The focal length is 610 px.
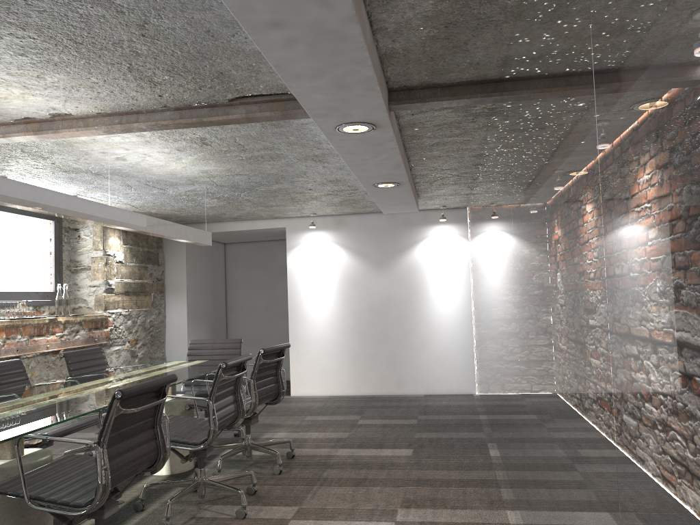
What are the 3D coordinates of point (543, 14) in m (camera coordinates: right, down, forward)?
(0.53, -0.68, 1.66)

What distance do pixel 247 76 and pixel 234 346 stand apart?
2913mm

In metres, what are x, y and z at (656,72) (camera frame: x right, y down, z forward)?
(0.42, -0.26, 0.83)

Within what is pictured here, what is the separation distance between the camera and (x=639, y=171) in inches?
36.4

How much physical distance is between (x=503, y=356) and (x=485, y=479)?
3.03ft

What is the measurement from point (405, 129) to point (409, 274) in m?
3.59

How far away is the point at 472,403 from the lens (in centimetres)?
633

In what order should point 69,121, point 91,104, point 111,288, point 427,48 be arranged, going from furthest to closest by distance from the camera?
point 111,288 > point 69,121 > point 91,104 > point 427,48

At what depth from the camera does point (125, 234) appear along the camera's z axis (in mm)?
6679

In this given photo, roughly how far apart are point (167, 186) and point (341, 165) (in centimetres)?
161

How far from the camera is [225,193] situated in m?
5.60

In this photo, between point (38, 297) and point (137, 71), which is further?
point (38, 297)

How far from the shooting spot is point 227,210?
21.8 ft

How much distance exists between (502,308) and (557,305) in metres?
1.61

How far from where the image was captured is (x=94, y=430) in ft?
18.6

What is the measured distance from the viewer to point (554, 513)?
1862 millimetres

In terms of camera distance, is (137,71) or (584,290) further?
(137,71)

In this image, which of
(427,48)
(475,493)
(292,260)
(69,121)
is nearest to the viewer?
(427,48)

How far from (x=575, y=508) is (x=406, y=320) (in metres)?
5.56

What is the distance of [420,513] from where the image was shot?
3.20m

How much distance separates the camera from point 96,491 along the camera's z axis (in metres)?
2.23

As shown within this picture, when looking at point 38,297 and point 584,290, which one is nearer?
point 584,290

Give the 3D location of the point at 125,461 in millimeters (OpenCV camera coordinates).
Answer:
(-900, 799, 2429)
